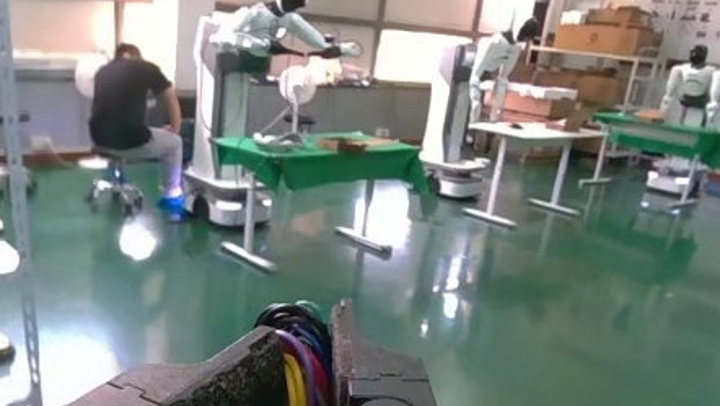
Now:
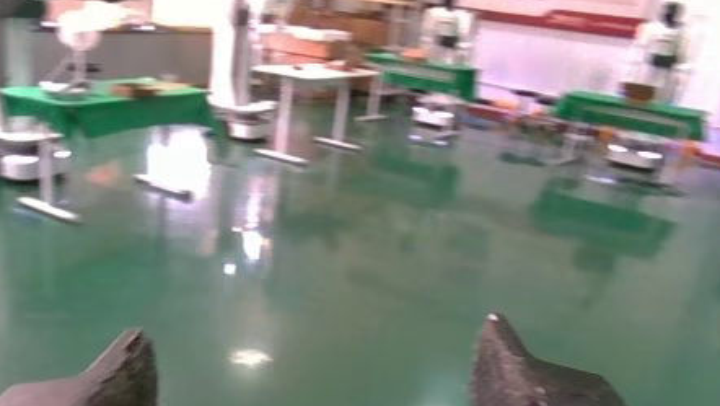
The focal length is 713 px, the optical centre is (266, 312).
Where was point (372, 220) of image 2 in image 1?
[586, 293]
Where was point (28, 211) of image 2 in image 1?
[229, 255]
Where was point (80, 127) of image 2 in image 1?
[284, 178]
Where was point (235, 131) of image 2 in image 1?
[443, 188]
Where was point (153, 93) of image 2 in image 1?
[360, 148]
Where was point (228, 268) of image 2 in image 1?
[422, 329]
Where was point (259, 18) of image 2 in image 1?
[480, 75]
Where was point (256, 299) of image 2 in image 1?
[449, 365]
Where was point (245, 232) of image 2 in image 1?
[443, 293]
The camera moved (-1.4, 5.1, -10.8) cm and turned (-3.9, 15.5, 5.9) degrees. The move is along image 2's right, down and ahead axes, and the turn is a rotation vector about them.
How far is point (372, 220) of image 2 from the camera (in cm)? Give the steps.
Match in image 1: (586, 293)
Lens distortion: small
Without the rotation = (586, 293) rotated by (3.9, -15.5, -5.9) degrees = (370, 226)
Disparity in y = 226 - 220 = 6 px, too small to triangulate
Depth ~ 456.0 cm
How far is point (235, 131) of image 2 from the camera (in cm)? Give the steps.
Match in image 1: (443, 188)
Lens distortion: small
Without the rotation = (443, 188) rotated by (3.9, -15.5, -5.9) degrees = (232, 134)
Disparity in x = 232 - 235 = -3 px, too small to triangulate
Depth ~ 649.0 cm
